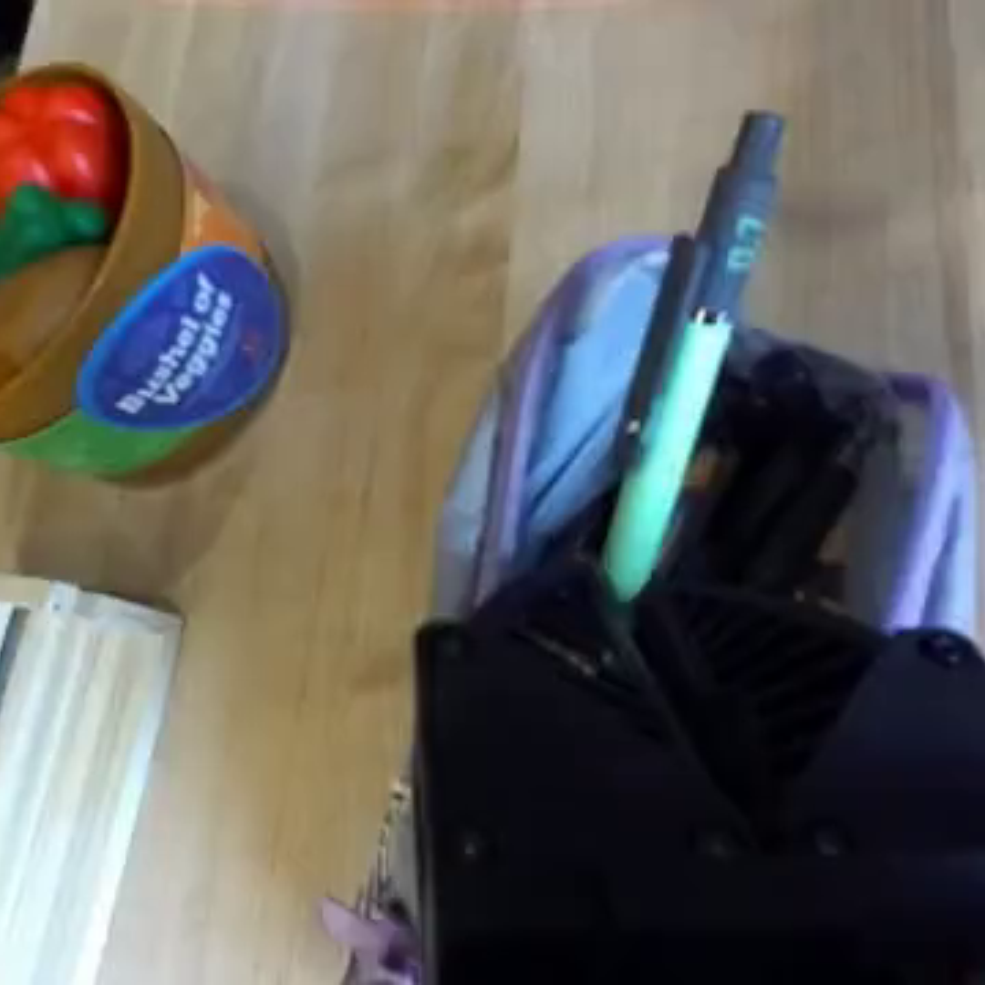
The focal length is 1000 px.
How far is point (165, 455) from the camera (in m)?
0.378
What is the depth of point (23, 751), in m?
0.347
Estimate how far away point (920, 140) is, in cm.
30.7
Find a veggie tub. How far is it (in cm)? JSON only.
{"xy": [72, 302], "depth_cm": 31.6}
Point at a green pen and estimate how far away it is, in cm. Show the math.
Location: (674, 411)
Edge pixels: (650, 345), (721, 367)
Size in pixels = sqrt((721 - 650)^2 + (367 - 345)^2) = 74 px
True size: about 1.3 cm
Depth = focal length * true size / size in pixels = 1000 * 1.3 / 74 = 17.6 cm
